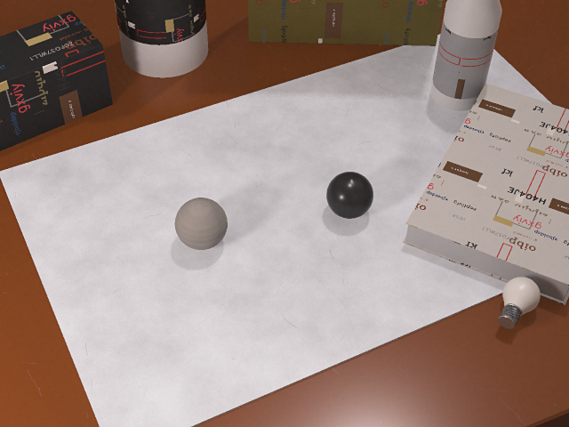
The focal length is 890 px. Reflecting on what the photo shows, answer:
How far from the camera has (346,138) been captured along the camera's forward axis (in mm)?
824

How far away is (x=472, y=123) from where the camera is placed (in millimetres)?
803

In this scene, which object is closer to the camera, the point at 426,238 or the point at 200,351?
the point at 200,351

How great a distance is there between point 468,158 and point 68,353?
0.373 m

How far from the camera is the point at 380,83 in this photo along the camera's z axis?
878mm

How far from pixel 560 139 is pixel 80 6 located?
523 millimetres

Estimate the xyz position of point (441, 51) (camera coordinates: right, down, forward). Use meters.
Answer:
(0.145, -0.150, 0.820)

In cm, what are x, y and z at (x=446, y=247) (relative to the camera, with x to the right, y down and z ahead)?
(13.2, 2.8, 72.1)

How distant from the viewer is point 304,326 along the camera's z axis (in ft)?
2.234

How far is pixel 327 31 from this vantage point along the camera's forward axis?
2.978 feet

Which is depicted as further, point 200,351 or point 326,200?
point 326,200

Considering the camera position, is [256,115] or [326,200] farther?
[256,115]

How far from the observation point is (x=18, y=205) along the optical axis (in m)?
0.761

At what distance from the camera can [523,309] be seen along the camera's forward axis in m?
0.674

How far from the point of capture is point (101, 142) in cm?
81.5

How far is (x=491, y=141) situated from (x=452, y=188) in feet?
0.232

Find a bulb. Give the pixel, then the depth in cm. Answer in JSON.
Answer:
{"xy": [518, 301], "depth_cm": 67.4}

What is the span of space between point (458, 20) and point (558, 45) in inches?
7.75
